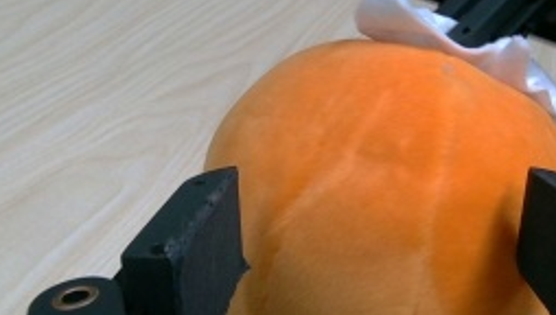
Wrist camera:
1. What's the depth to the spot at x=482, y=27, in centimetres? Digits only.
15.1
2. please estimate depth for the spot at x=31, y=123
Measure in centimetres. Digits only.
23.7
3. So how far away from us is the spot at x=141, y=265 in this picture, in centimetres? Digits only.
6.7
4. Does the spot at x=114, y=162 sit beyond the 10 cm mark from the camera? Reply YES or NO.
YES
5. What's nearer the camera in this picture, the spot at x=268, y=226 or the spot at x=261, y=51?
spot at x=268, y=226
